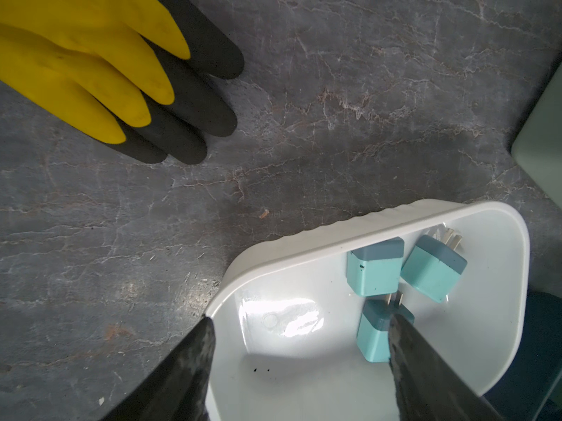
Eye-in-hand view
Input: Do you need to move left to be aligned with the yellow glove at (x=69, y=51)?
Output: Yes
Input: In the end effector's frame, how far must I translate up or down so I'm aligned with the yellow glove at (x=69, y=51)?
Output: 10.0 centimetres up
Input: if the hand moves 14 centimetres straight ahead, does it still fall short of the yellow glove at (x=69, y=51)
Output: No
